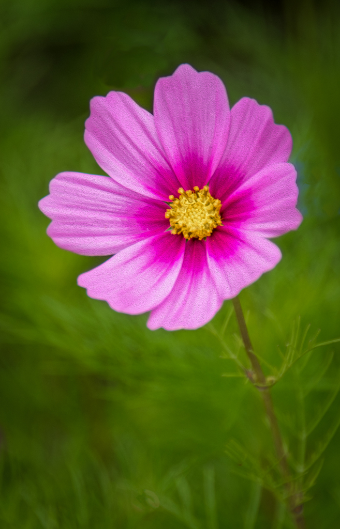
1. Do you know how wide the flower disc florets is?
It's about 1.4 cm across.
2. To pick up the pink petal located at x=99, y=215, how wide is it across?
Something like 2.0 cm.
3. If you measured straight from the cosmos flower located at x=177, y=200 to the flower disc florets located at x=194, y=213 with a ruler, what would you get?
I'd say 0.7 cm.
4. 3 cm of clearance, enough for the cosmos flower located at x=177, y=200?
no
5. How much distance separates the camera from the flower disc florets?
Looks like 18.8 cm.
